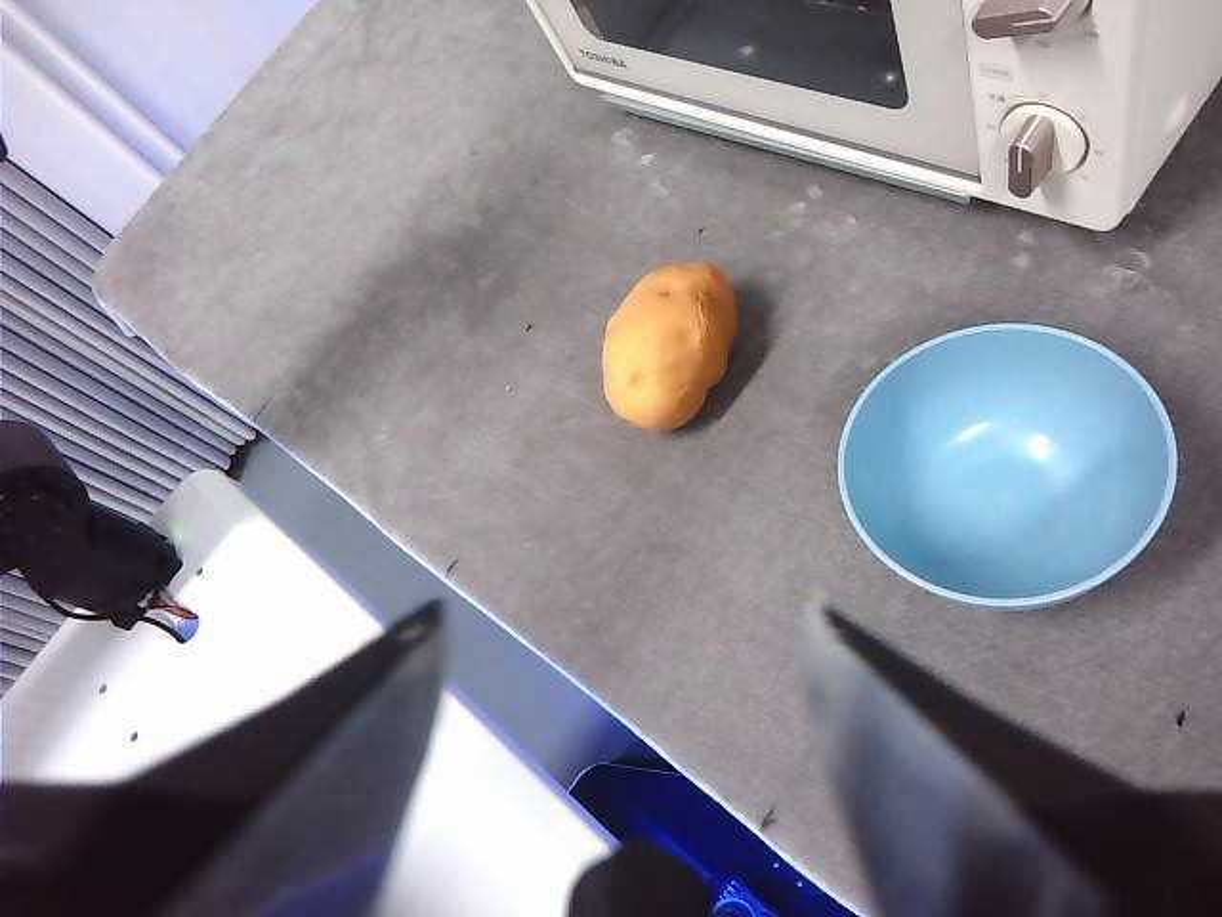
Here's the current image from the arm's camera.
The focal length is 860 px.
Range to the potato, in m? 0.429 metres
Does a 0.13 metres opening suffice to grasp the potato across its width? Yep
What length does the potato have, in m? 0.094 metres
